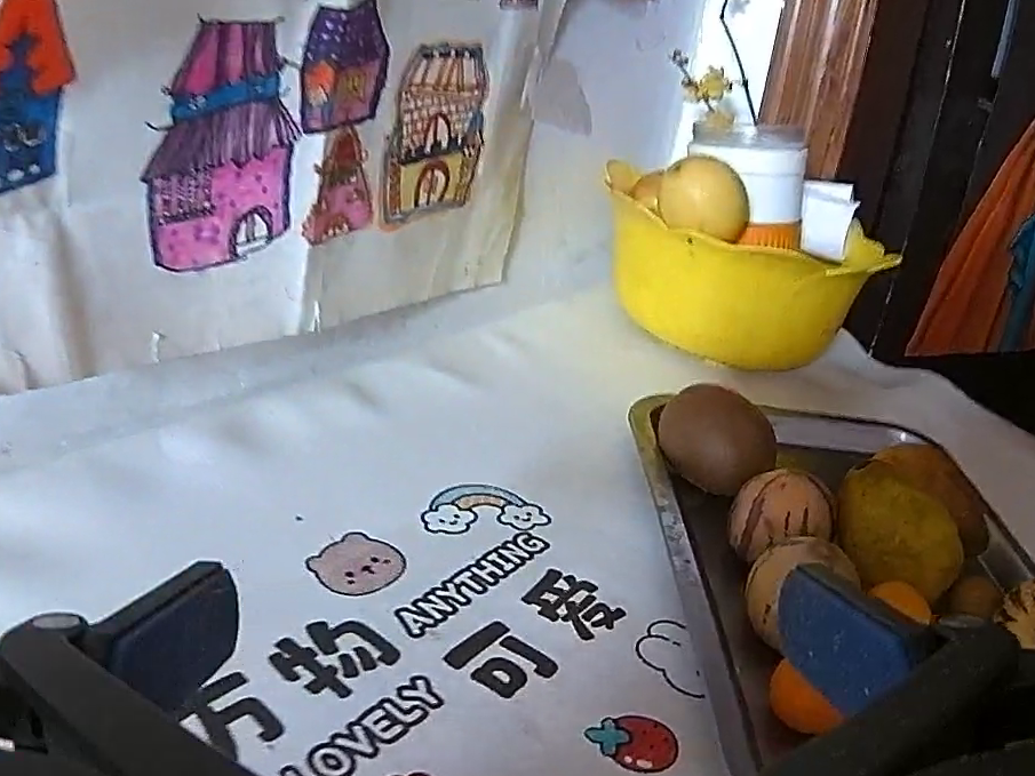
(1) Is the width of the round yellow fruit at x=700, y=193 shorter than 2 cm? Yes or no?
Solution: No.
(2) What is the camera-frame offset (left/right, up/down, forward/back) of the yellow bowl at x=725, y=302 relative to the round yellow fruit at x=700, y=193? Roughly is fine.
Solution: Right: 2 cm, then down: 6 cm, then forward: 3 cm.
